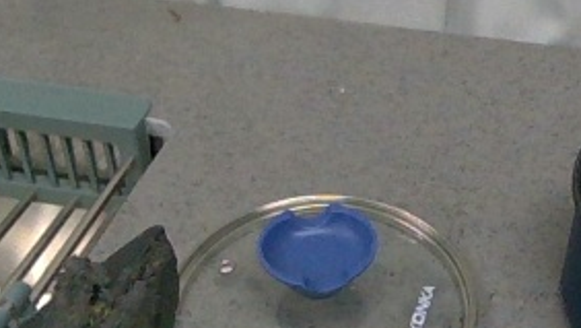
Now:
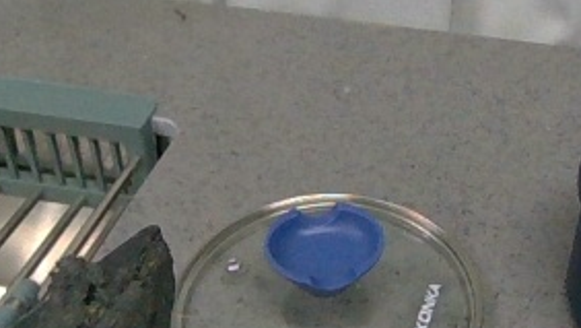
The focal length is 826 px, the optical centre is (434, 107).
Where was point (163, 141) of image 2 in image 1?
[157, 142]
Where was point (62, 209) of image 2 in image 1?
[56, 210]
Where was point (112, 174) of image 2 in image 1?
[106, 175]
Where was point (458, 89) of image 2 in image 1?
[453, 90]
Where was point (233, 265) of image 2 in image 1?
[226, 266]
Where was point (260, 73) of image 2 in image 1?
[254, 73]
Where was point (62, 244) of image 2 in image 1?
[55, 246]
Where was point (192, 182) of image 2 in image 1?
[186, 183]
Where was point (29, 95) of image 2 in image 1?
[22, 96]
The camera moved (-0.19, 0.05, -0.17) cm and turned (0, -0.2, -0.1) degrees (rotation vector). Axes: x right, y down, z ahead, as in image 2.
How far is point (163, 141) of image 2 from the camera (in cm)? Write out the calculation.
In image 1: (157, 142)
Lens distortion: small
Corrected for the turn = (157, 142) rotated by (0, 0.2, 0.1) degrees = (160, 141)
Disparity in x = 160 − 163 = -3 px, too small to triangulate
Depth ≈ 60.9 cm
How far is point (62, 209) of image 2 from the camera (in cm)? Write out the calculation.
In image 1: (56, 210)
Lens distortion: small
Corrected for the turn = (56, 210) rotated by (0, 0.2, 0.1) degrees = (59, 209)
Disparity in x = 59 − 62 = -3 px, too small to triangulate
Depth ≈ 61.2 cm
